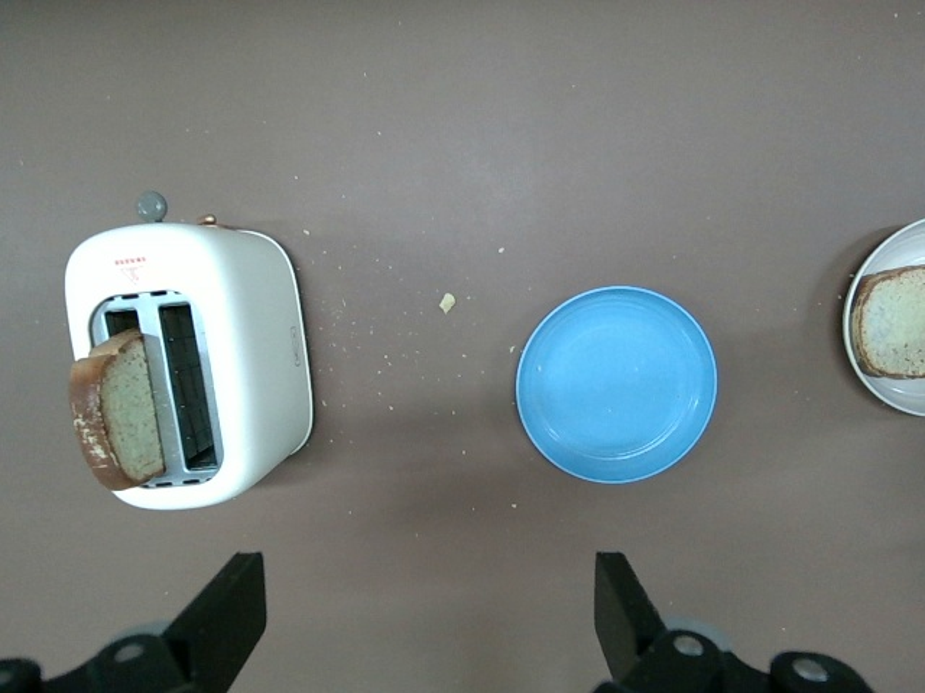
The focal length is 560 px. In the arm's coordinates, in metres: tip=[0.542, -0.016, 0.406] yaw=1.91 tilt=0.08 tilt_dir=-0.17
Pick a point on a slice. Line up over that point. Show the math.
Slice: at (110, 381)
Spot straight below the gripper: (473, 349)
Offset right in the image ≈ -0.238 m
Offset up in the image ≈ 0.013 m (measured parallel to the ground, though from here the point appears below the landing spot)
Image right, in the arm's axes = (cos(yaw), sin(yaw)) = (cos(1.91), sin(1.91)) = (-0.333, 0.943)
Image up, in the arm's axes = (-sin(yaw), cos(yaw)) = (-0.943, -0.333)
Move = offset right * image right + offset up * image up = -0.238 * (-0.333, 0.943) + 0.013 * (-0.943, -0.333) = (0.067, -0.229) m
Goal = tip + move = (0.542, -0.016) + (0.067, -0.229) = (0.609, -0.245) m
Distance to move = sqrt(0.067^2 + (-0.229)^2) = 0.239 m
Already lined up (within 0.02 m)? 0.239 >= 0.02, so no
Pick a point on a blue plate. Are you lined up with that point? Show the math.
Blue plate: at (617, 364)
Spot straight below the gripper: (473, 349)
Offset right in the image ≈ 0.146 m
Offset up in the image ≈ -0.016 m
Image right, in the arm's axes = (cos(yaw), sin(yaw)) = (cos(1.91), sin(1.91)) = (-0.333, 0.943)
Image up, in the arm's axes = (-sin(yaw), cos(yaw)) = (-0.943, -0.333)
Move = offset right * image right + offset up * image up = 0.146 * (-0.333, 0.943) + (-0.016) * (-0.943, -0.333) = (-0.034, 0.143) m
Goal = tip + move = (0.542, -0.016) + (-0.034, 0.143) = (0.508, 0.127) m
Distance to move = sqrt((-0.034)^2 + 0.143^2) = 0.147 m
Lined up (within 0.02 m)? 0.147 >= 0.02, so no
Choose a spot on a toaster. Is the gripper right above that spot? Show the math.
Toaster: at (207, 289)
Spot straight below the gripper: (473, 349)
Offset right in the image ≈ -0.190 m
Offset up in the image ≈ 0.072 m
Image right, in the arm's axes = (cos(yaw), sin(yaw)) = (cos(1.91), sin(1.91)) = (-0.333, 0.943)
Image up, in the arm's axes = (-sin(yaw), cos(yaw)) = (-0.943, -0.333)
Move = offset right * image right + offset up * image up = -0.190 * (-0.333, 0.943) + 0.072 * (-0.943, -0.333) = (-0.005, -0.203) m
Goal = tip + move = (0.542, -0.016) + (-0.005, -0.203) = (0.537, -0.219) m
Distance to move = sqrt((-0.005)^2 + (-0.203)^2) = 0.203 m
Lined up (within 0.02 m)? 0.203 >= 0.02, so no
